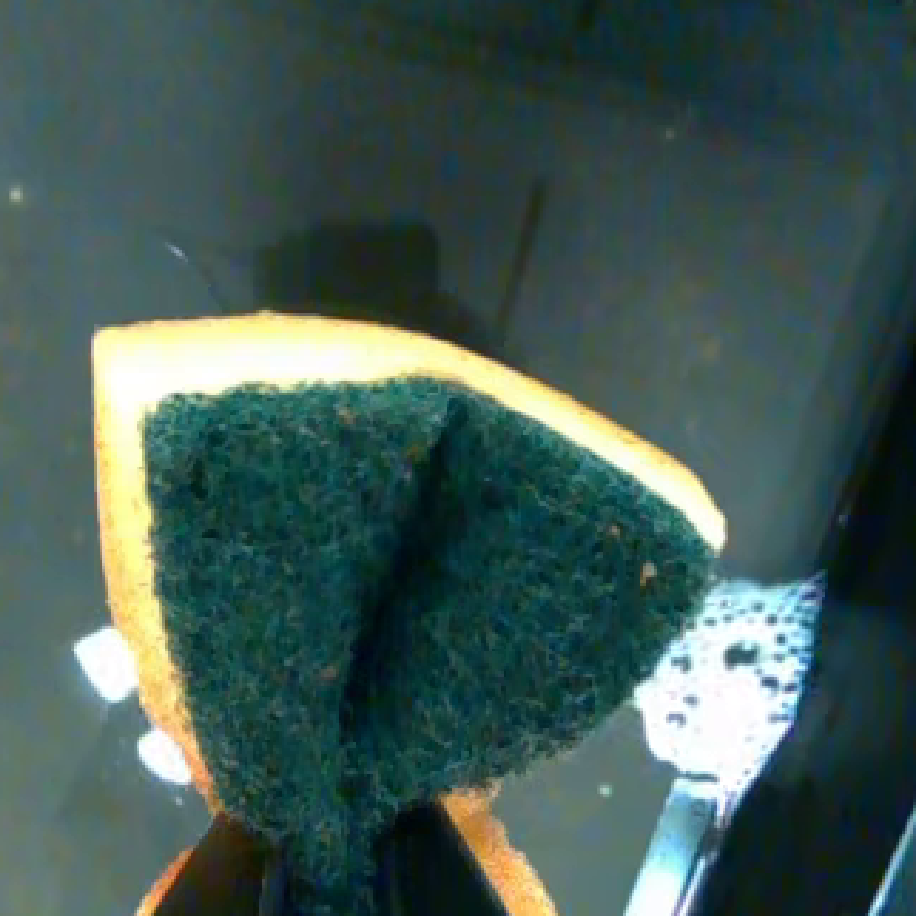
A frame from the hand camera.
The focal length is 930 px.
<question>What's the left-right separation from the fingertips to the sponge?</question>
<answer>0.3 inches to the right</answer>
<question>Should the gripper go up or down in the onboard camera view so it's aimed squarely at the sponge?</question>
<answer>up</answer>
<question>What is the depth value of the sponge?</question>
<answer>3.3 inches</answer>
